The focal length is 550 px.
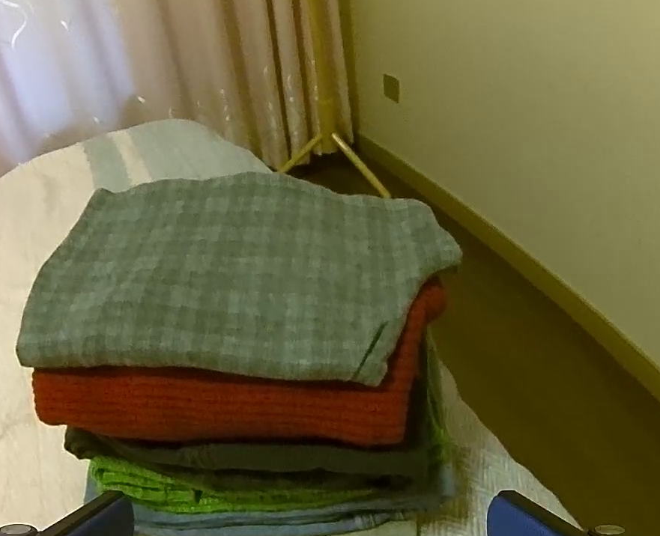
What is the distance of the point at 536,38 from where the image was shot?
1.042 meters

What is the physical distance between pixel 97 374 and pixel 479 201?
1243 millimetres

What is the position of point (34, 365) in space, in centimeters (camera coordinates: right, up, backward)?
(-19.5, -5.9, -33.1)

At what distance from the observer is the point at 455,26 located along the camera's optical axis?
1220 mm

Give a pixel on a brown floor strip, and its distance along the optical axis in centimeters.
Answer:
(570, 367), 128.2 centimeters

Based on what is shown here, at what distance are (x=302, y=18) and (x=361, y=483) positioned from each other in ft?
4.420

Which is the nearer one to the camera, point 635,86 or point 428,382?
point 428,382

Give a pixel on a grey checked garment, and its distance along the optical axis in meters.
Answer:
(233, 278), 0.362 meters

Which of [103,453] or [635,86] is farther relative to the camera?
[635,86]

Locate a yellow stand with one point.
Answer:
[330,135]

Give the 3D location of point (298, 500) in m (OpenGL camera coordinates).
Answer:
(-0.023, -0.173, -0.394)

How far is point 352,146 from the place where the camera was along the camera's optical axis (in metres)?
1.666

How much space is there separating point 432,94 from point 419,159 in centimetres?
22.1

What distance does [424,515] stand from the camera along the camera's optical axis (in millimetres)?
446

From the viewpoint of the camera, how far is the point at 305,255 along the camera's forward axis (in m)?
0.380

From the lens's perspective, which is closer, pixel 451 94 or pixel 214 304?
pixel 214 304

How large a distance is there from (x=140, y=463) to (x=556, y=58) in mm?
1052

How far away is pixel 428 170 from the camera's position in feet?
5.079

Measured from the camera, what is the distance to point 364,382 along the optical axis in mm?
330

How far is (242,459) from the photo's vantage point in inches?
14.39

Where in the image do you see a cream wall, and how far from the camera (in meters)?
(607,105), 0.967 meters

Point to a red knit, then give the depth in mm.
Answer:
(225, 405), 339 mm
